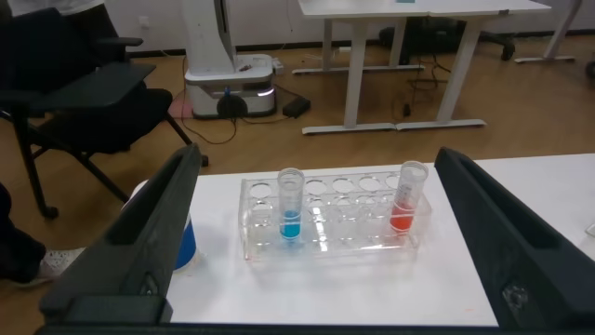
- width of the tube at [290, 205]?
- 2.9 centimeters
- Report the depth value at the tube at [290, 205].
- 35.3 centimeters
